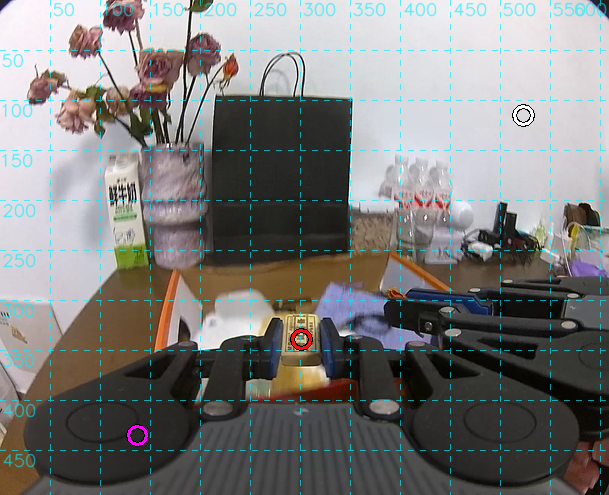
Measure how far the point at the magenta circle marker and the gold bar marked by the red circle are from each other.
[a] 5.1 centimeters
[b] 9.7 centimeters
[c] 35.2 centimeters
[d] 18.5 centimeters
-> b
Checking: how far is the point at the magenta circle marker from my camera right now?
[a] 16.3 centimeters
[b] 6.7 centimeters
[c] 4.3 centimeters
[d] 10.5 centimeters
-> c
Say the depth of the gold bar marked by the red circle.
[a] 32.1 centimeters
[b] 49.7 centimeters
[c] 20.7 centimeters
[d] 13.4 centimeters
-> d
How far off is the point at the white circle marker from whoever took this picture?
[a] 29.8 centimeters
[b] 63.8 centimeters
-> b
